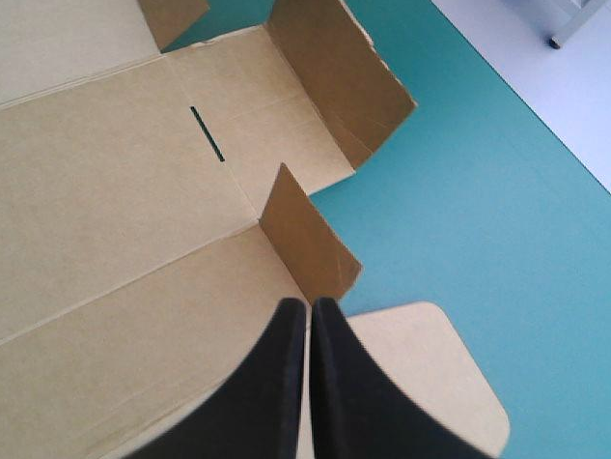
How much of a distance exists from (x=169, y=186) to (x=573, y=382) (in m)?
0.376

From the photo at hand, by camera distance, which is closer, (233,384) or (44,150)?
(233,384)

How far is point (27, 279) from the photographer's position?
340mm

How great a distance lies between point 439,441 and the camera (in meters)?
0.066

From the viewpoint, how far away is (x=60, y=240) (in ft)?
1.161

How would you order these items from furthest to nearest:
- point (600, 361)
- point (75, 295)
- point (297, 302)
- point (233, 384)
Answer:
point (600, 361) > point (75, 295) > point (297, 302) > point (233, 384)

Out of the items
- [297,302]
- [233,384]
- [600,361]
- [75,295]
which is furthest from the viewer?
[600,361]

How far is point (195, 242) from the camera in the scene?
0.376m

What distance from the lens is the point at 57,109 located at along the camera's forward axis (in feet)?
1.268

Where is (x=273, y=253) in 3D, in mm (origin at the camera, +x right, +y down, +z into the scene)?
(-26, 20, 388)

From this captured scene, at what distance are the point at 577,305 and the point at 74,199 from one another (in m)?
0.438

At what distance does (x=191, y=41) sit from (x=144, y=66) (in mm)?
56

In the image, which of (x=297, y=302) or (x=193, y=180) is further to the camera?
(x=193, y=180)

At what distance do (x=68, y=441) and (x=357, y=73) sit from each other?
334mm

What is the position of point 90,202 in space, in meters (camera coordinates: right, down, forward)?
(-0.165, -0.021, 0.367)

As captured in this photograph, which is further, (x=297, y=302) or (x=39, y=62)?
(x=39, y=62)

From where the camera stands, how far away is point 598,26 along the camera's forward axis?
1.422m

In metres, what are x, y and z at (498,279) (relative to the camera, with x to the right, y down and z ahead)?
(0.171, 0.044, 0.430)

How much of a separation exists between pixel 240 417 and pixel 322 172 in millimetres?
361

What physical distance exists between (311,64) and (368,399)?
0.395 metres

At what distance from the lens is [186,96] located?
1.369 ft

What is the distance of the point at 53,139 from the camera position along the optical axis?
378 mm

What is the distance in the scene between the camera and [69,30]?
16.28 inches
